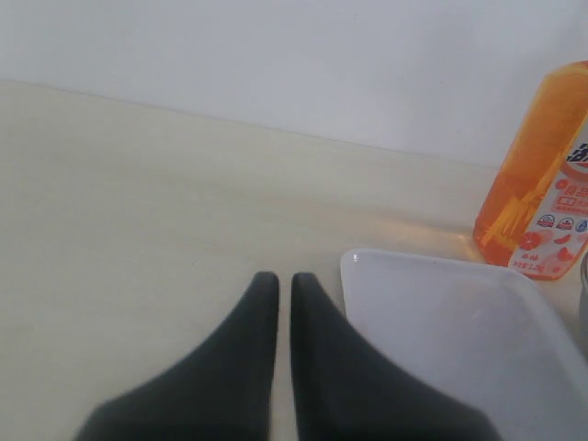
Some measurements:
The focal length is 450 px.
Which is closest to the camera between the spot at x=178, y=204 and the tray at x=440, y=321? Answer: The tray at x=440, y=321
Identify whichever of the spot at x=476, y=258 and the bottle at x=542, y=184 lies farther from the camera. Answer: The spot at x=476, y=258
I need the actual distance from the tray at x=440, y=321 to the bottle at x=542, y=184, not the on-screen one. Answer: Roughly 14.9 cm
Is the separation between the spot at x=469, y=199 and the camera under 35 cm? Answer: No
